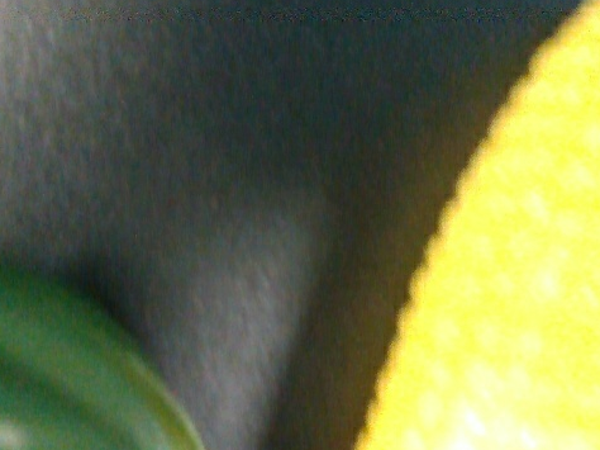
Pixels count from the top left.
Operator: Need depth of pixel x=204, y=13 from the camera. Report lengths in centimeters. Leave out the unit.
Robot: 10.8
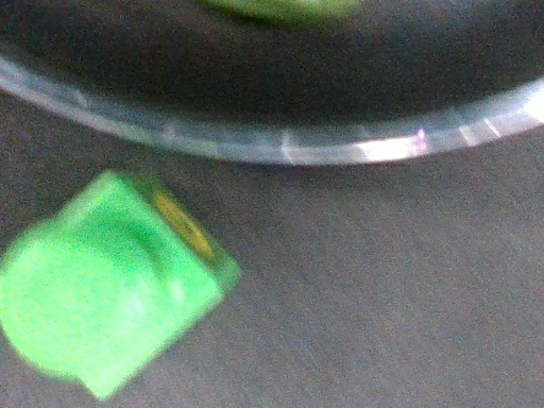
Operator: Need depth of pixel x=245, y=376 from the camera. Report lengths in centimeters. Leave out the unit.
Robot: 17.6
